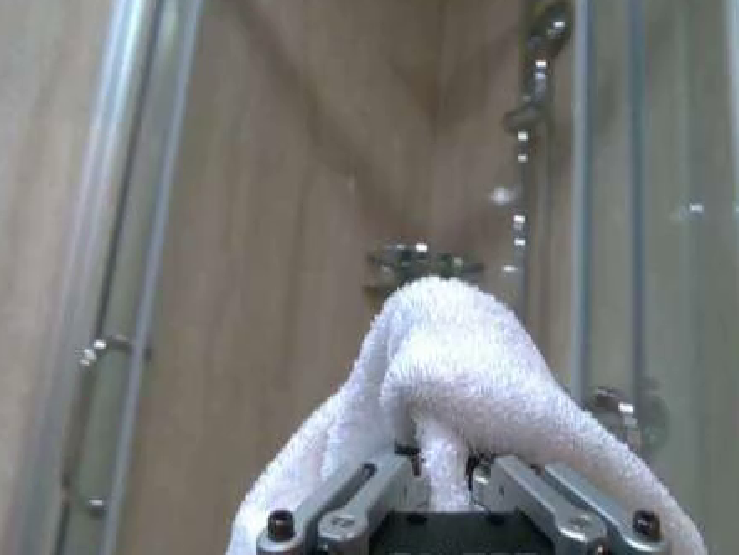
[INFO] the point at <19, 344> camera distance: 106.0 centimeters.
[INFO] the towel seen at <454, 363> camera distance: 18.1 centimeters.
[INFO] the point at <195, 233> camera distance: 121.4 centimeters.
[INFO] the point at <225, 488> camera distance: 119.6 centimeters.
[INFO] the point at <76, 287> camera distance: 109.6 centimeters.
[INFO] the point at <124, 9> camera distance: 121.8 centimeters.
